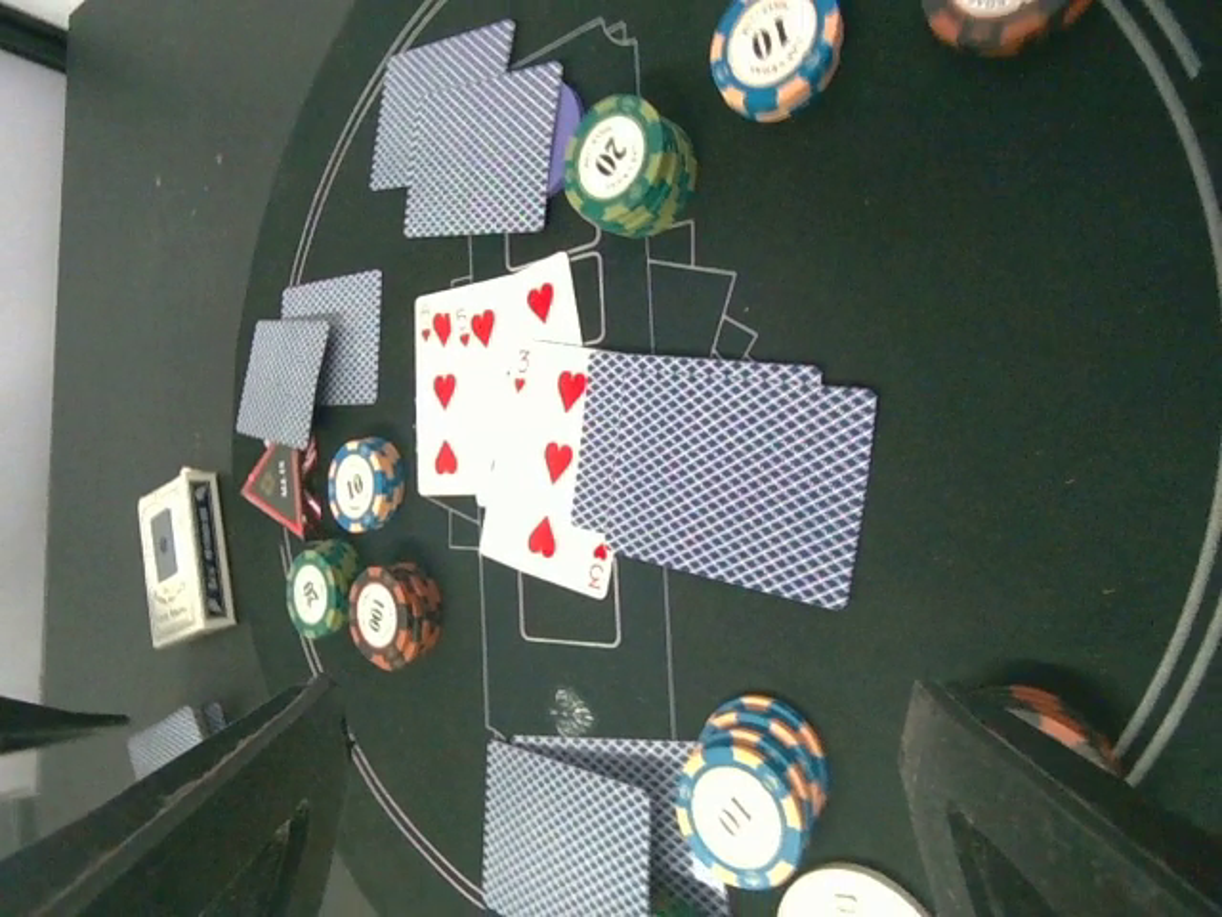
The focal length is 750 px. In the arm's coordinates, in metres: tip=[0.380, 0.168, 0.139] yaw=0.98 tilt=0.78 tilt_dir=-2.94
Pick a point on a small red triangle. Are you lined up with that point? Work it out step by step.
Small red triangle: at (281, 484)
Going straight down, the gripper lands at: (902, 609)
Error right in the picture ≈ -0.293 m
Error up in the picture ≈ 0.040 m
Picture right, in the arm's axes = (cos(yaw), sin(yaw)) = (cos(0.98), sin(0.98)) = (0.557, 0.830)
Picture up, in the arm's axes = (-sin(yaw), cos(yaw)) = (-0.830, 0.557)
Move = error right · picture right + error up · picture up = -0.293 · (0.557, 0.830) + 0.040 · (-0.830, 0.557) = (-0.196, -0.221) m
Target = tip + move = (0.380, 0.168) + (-0.196, -0.221) = (0.184, -0.053) m
Length of the move = √((-0.196)² + (-0.221)²) = 0.295 m
Lined up (within 0.02 m)? 0.295 ≥ 0.02, so no
